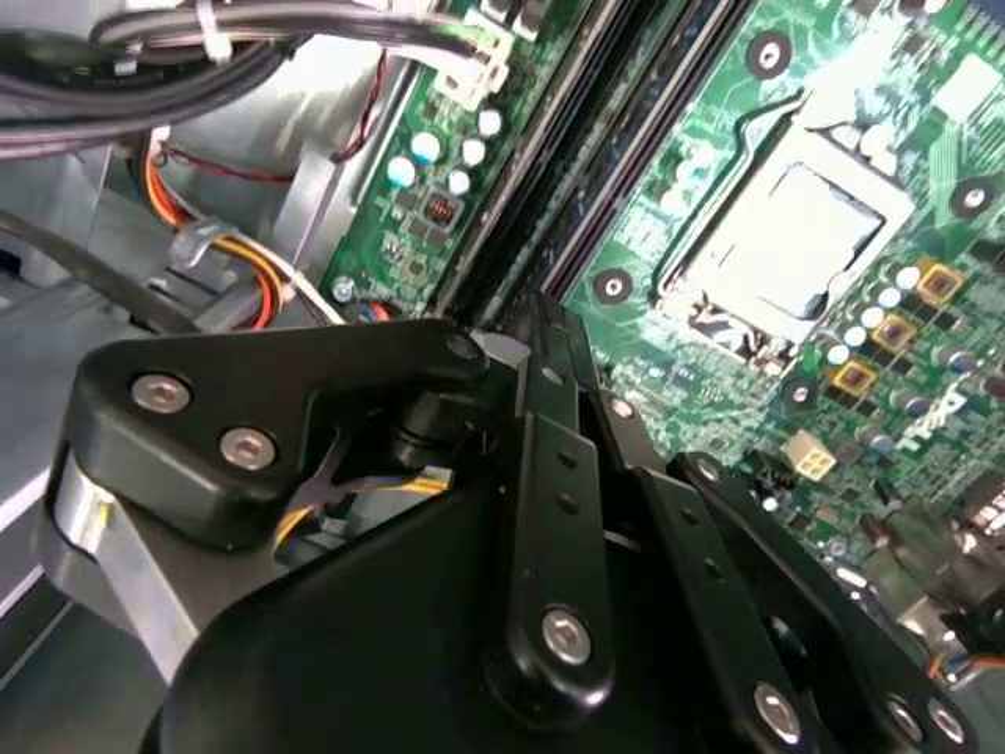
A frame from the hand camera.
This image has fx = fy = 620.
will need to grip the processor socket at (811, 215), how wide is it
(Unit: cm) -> 4.8 cm.
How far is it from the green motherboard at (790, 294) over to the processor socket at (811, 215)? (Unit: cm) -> 2.4 cm.
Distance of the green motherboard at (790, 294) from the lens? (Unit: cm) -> 19.0 cm.
